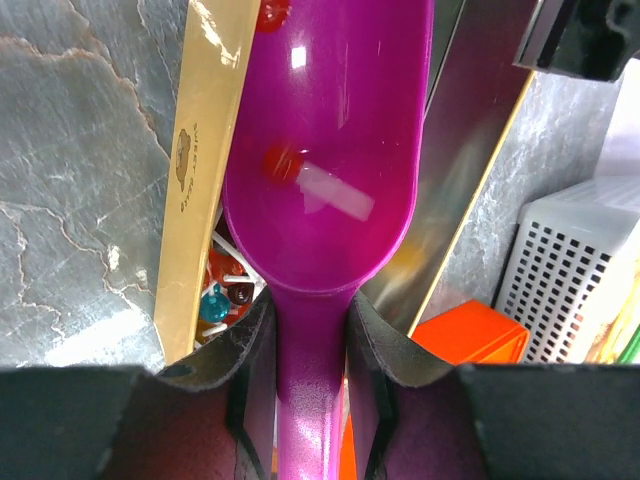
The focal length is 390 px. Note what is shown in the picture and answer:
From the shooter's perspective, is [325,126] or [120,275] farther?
[120,275]

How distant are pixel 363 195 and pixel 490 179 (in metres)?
0.265

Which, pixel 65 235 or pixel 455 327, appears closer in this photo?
pixel 65 235

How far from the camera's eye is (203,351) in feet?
0.285

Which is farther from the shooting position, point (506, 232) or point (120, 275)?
point (506, 232)

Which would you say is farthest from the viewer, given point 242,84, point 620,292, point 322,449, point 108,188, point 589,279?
point 620,292

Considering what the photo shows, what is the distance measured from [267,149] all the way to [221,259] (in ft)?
0.290

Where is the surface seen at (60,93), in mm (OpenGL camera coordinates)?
(-85, 49, -128)

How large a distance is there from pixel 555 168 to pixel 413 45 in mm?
396

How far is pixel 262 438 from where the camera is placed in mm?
96

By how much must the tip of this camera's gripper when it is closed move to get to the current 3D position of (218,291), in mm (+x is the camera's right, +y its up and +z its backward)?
(-46, -4, -39)

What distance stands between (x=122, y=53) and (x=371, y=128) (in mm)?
93

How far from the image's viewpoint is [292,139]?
10.7 cm

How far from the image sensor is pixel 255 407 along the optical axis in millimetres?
85

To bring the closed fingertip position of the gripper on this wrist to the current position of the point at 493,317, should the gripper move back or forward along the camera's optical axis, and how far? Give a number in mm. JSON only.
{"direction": "forward", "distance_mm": 234}

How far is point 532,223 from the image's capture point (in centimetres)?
38.6

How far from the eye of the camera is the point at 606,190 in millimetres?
400

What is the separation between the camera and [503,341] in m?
0.349

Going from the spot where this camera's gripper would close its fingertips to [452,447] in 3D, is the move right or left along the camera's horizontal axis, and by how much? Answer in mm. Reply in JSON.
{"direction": "right", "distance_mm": 17}

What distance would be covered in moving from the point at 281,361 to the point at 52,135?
108 millimetres

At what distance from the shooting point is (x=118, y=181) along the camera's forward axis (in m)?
0.149

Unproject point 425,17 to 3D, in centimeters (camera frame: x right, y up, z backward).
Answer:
(2.6, 5.5, -9.6)

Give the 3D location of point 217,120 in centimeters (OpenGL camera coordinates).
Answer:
(-2.7, 3.2, -10.4)

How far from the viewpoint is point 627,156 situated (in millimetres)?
483

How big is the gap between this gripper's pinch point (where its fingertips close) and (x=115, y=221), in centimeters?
8.4

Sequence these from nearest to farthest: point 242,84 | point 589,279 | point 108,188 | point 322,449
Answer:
point 242,84 → point 322,449 → point 108,188 → point 589,279

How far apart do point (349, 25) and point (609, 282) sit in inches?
13.24
